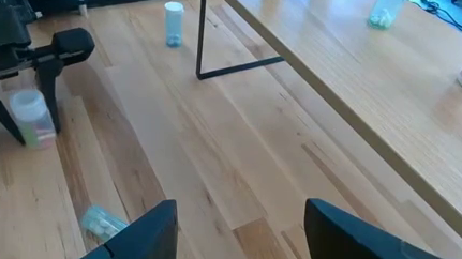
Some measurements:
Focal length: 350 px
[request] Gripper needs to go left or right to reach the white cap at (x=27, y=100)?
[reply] Easy: left.
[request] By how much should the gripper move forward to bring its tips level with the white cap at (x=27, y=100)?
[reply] Approx. 9.9 in.
